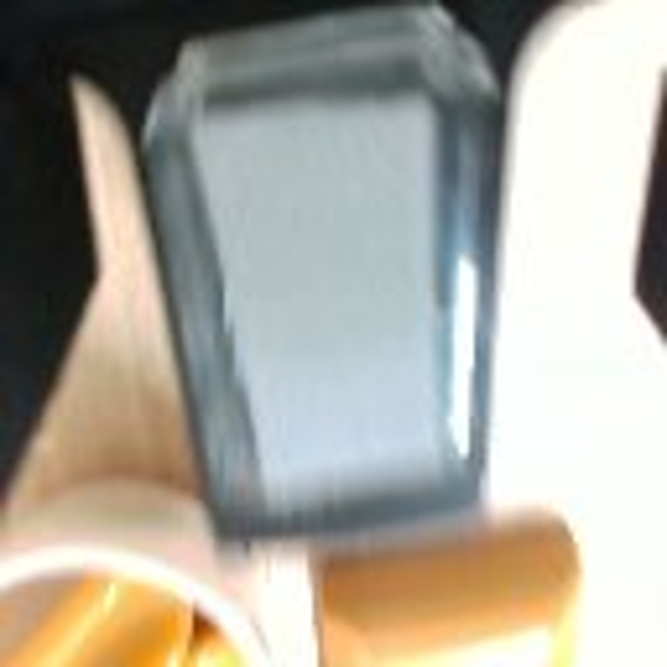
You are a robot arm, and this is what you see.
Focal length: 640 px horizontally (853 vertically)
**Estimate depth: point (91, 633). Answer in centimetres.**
19.4 cm.

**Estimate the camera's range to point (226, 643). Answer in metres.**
0.205 m.

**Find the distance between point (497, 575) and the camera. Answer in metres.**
0.213 m.

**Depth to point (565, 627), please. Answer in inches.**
8.3 in.

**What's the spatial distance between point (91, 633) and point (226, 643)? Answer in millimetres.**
41 mm.

